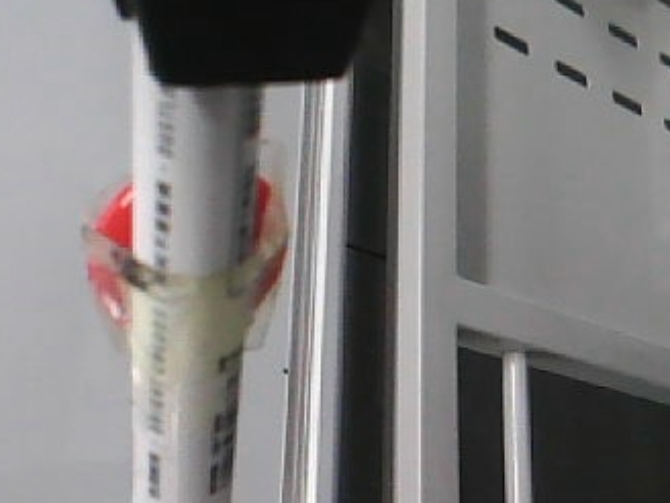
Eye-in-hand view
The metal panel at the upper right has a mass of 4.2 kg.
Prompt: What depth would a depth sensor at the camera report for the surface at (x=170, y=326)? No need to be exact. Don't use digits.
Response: twelve centimetres

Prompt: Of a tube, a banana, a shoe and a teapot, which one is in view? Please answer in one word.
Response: Tube

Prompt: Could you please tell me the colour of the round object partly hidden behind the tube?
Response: The round object behind the tube is red.

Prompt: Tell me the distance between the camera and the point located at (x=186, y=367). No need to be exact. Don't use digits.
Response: thirteen centimetres

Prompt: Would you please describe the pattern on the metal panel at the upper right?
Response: The panel has rows of short, dark slots.

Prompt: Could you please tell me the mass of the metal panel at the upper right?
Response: The metal panel has a mass of 4.2 kg.

